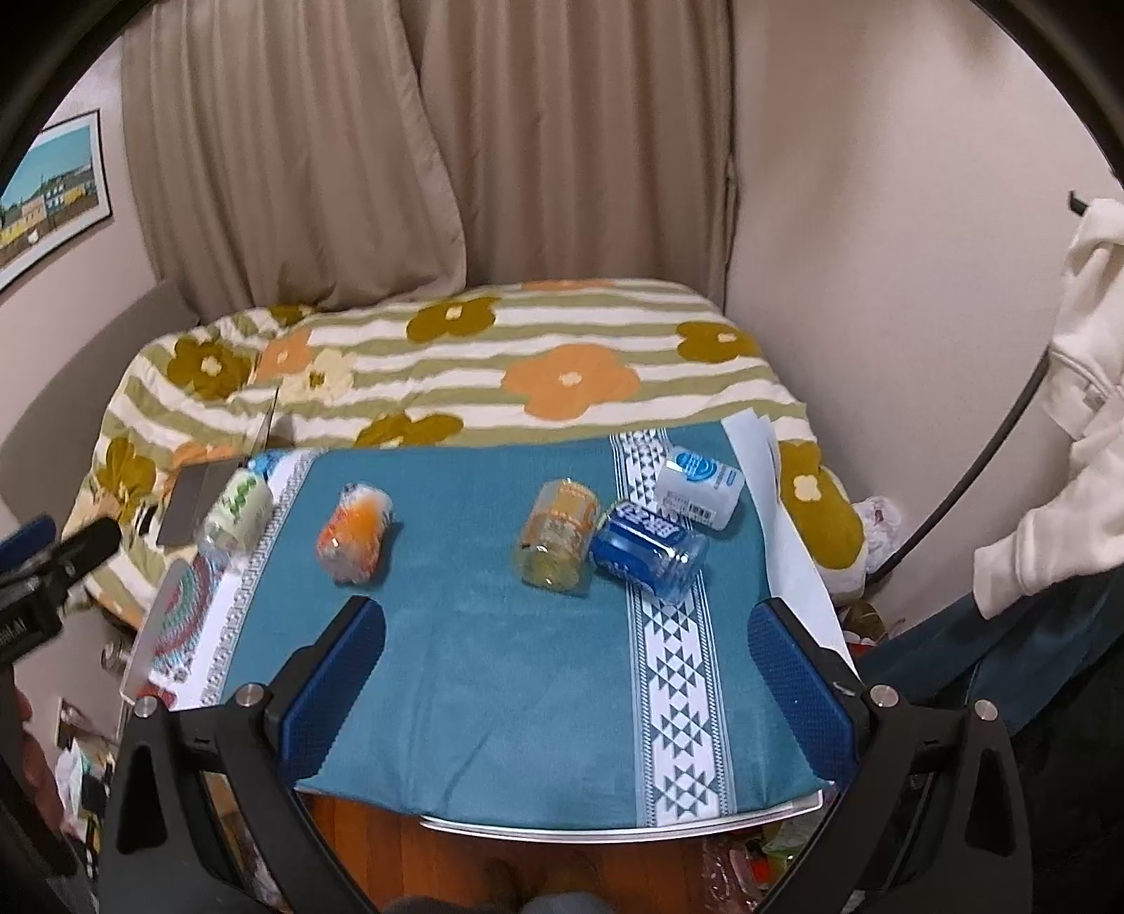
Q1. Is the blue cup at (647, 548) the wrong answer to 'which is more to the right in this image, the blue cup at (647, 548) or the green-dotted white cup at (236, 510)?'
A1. no

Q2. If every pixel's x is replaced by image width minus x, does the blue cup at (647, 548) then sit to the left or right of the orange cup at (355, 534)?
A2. left

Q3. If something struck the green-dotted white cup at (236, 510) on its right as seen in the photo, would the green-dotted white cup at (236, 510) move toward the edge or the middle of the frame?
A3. the edge

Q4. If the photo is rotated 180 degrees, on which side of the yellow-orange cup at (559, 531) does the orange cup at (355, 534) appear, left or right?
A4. right

